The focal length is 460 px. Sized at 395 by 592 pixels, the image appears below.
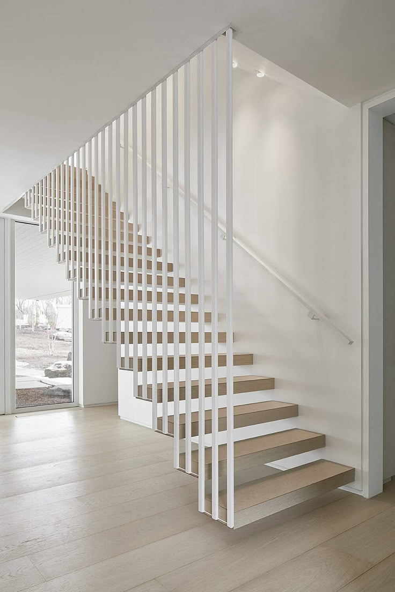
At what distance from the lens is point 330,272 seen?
3.23m

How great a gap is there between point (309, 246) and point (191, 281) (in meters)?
1.54

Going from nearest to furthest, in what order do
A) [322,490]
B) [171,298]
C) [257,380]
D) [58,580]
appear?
[58,580] < [322,490] < [257,380] < [171,298]

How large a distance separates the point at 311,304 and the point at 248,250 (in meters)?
0.73

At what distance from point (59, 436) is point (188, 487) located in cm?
198

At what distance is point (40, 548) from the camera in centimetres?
224

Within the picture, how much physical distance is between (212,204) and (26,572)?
1985mm

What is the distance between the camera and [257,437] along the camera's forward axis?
313 centimetres

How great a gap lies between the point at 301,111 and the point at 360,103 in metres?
0.54

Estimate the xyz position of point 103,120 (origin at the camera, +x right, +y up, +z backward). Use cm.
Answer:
(-71, 133, -344)

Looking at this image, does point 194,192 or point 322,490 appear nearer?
point 322,490

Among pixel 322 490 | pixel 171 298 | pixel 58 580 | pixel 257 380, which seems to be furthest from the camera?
pixel 171 298

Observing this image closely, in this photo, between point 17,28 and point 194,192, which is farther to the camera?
point 194,192

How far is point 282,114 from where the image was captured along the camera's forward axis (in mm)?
3648

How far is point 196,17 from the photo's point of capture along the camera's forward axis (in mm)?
2201

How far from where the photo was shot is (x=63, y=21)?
2236 mm

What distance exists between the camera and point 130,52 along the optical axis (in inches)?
99.3

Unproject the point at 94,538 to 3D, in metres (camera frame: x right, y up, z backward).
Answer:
(-0.53, -1.24, -2.33)

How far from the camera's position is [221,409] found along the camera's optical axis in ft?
10.5

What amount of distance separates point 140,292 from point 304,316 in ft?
4.72

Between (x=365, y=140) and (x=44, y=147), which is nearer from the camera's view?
(x=365, y=140)

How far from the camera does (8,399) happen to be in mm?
5676

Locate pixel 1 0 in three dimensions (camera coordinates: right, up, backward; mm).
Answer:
(-894, 1350, -2078)
